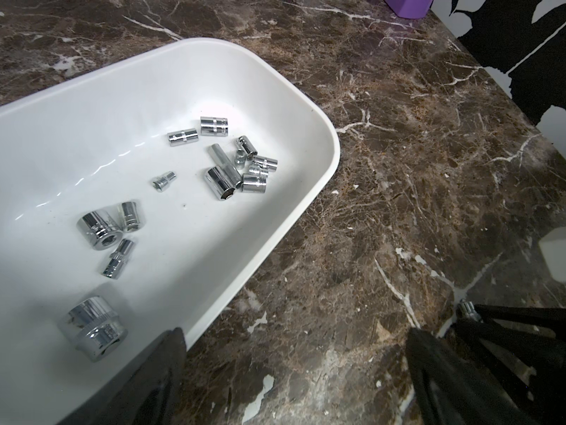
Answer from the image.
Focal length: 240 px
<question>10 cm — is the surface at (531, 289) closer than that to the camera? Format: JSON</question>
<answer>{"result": false}</answer>
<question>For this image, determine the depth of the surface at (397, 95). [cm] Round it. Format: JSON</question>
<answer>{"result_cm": 36}</answer>
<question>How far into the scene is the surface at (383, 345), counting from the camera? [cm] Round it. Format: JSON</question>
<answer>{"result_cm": 20}</answer>
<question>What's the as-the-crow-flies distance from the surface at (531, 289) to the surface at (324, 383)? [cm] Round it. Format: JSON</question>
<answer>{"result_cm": 27}</answer>
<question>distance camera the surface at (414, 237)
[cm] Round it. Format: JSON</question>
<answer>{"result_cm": 25}</answer>
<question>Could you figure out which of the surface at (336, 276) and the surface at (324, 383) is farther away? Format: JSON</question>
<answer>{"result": "surface at (336, 276)"}</answer>
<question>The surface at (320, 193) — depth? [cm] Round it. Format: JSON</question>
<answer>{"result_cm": 25}</answer>
